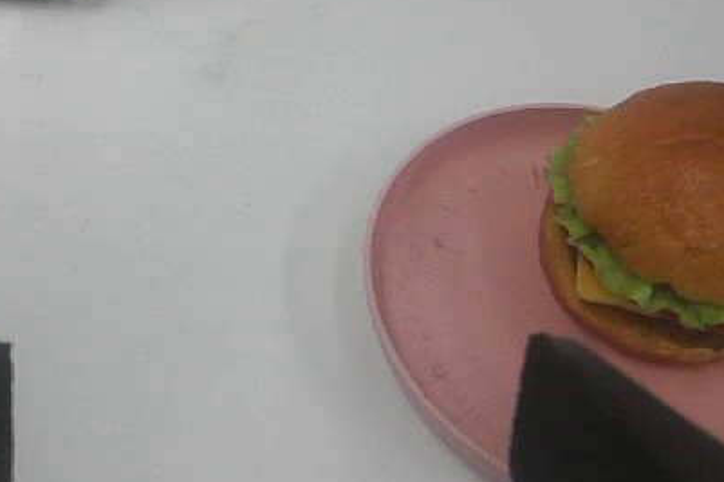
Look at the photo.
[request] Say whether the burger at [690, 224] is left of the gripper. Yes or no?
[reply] No
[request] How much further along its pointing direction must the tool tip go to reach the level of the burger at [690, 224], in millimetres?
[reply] 202 mm
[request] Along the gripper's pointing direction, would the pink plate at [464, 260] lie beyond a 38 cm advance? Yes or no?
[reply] No
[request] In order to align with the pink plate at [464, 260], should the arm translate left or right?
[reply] Right
